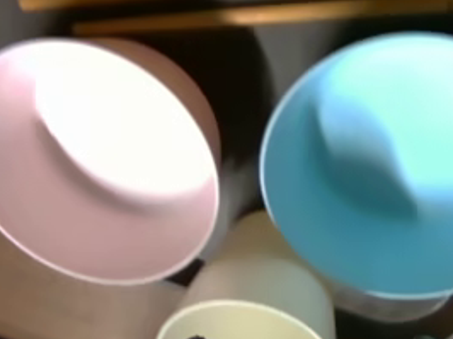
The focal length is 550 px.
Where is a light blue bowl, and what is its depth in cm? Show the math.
Position in the image: (412, 169)
Endpoints: (412, 33), (412, 297)
Size in the image = 297 − 33 = 264 px
Real size ≈ 11.7 cm
Distance from the camera = focal length × real size / size in the image = 550 × 11.7 / 264 = 24.4 cm
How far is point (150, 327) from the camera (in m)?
0.355
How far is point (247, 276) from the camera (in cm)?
23.2
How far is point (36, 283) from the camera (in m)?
0.349
